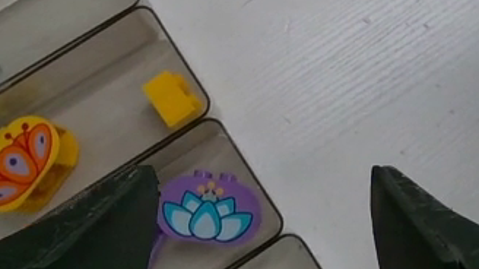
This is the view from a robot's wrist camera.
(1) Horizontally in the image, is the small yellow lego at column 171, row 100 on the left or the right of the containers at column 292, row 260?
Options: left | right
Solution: left
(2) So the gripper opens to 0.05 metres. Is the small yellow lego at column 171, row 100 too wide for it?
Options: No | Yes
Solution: No
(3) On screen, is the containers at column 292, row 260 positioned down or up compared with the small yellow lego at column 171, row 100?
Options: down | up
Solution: down
